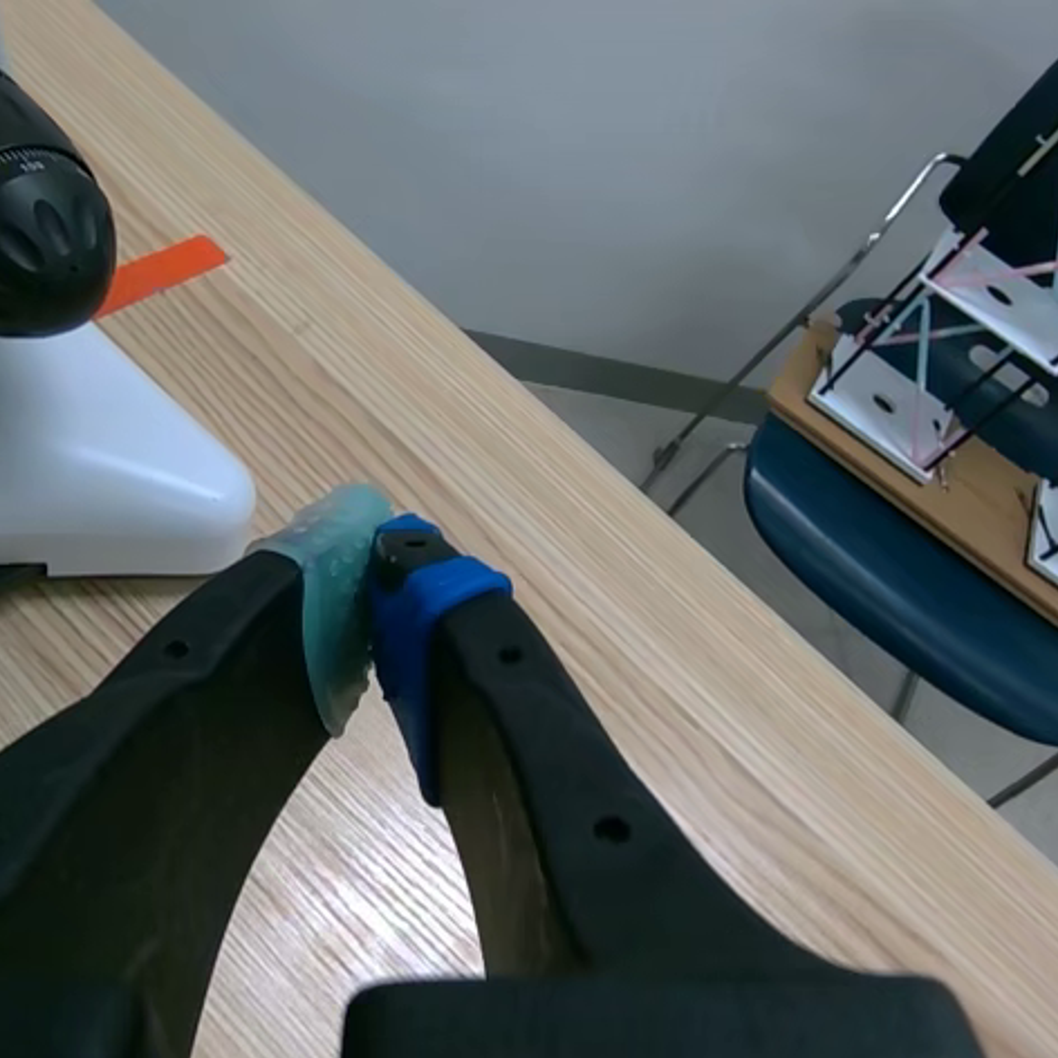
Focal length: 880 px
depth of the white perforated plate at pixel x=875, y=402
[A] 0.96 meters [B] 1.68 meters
[A]
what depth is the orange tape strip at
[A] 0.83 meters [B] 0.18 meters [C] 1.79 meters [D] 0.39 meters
[D]
